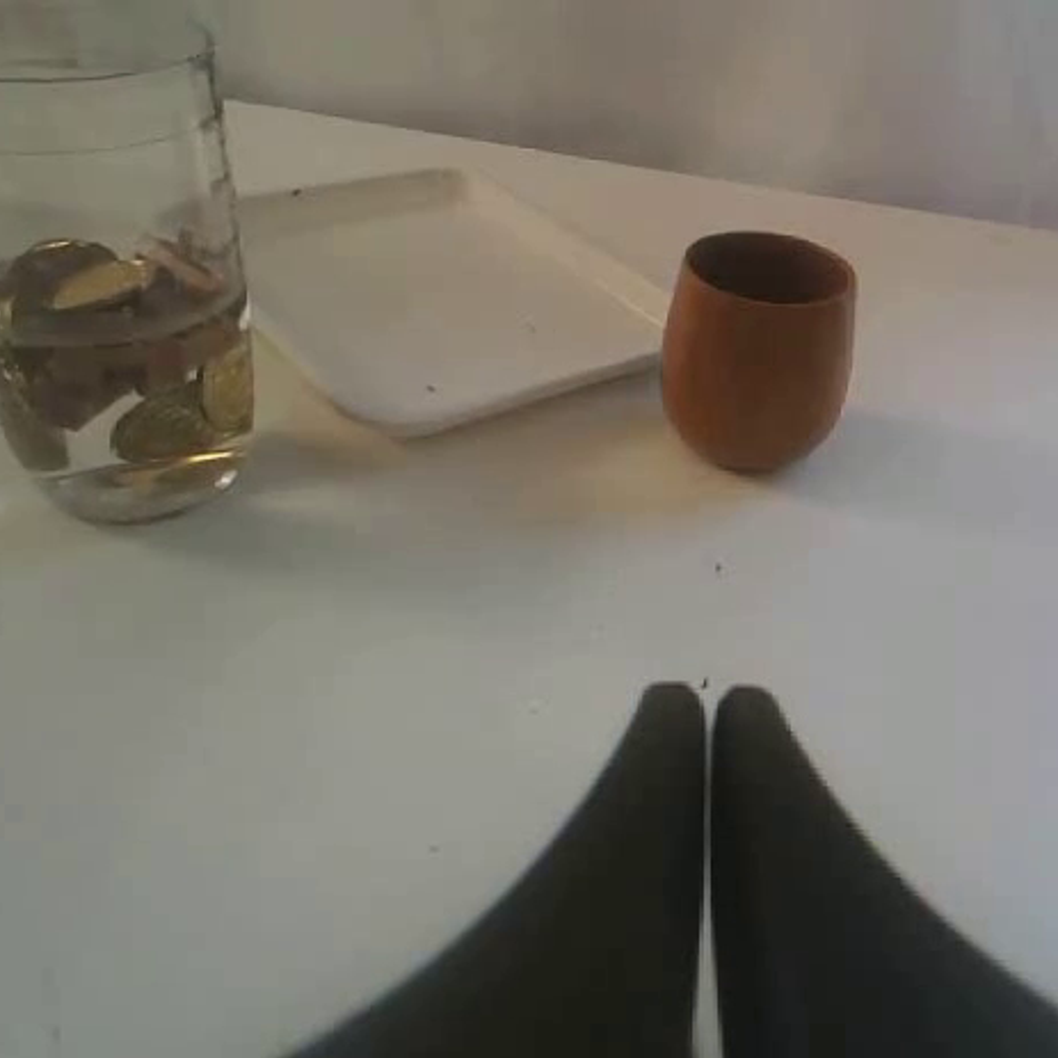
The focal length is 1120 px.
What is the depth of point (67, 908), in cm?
26.7
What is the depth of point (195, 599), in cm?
35.5
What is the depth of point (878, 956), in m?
0.070
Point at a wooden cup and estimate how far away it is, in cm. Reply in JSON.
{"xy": [755, 348], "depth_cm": 40.0}
